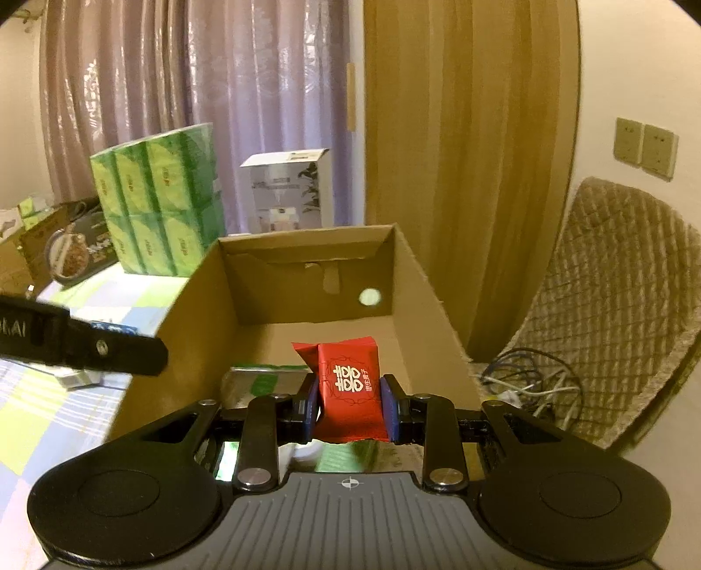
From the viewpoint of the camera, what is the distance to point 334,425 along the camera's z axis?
0.122 meters

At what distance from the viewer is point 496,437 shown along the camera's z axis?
0.072 metres

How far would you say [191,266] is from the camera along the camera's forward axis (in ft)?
1.764

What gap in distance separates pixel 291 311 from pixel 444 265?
47.0cm

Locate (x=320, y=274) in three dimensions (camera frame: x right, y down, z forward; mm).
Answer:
(-35, -35, 394)

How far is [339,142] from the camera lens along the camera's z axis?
52.48 inches

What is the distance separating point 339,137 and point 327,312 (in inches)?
45.76

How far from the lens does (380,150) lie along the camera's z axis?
0.610 metres

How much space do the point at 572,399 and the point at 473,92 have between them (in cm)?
65.4

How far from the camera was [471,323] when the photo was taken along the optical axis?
868mm

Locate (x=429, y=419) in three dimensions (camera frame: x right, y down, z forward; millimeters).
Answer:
(22, 31, 83)

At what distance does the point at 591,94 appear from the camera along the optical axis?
18.41 inches

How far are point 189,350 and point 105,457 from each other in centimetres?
23.8

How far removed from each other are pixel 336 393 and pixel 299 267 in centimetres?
27.7

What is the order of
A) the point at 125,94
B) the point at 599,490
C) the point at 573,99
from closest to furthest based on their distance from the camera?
the point at 599,490 → the point at 573,99 → the point at 125,94

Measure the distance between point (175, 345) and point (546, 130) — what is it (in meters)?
0.795

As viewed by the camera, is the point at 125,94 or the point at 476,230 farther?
the point at 125,94

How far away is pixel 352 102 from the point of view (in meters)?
0.861

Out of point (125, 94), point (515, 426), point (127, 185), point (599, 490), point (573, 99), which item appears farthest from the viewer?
point (125, 94)

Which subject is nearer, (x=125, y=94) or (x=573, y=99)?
(x=573, y=99)

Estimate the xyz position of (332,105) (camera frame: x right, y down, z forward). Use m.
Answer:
(-0.071, -0.853, 1.233)

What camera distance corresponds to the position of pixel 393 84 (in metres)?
0.532

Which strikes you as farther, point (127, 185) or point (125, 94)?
point (125, 94)
